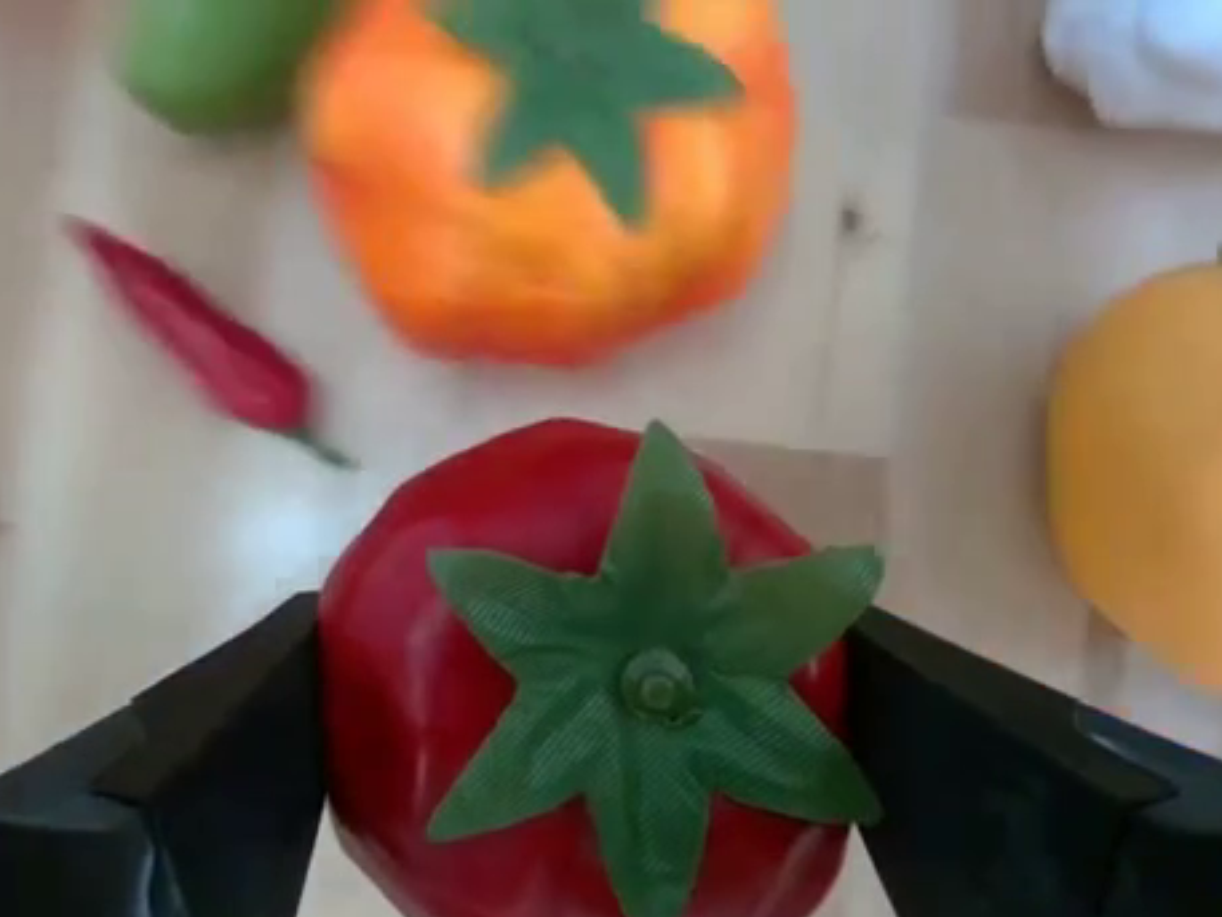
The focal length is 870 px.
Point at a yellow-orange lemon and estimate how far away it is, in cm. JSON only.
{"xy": [1201, 469], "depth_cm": 13.4}
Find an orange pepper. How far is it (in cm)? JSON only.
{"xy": [546, 164], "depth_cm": 12.2}
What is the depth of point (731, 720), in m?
0.080
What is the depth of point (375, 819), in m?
0.085
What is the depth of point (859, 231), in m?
0.180
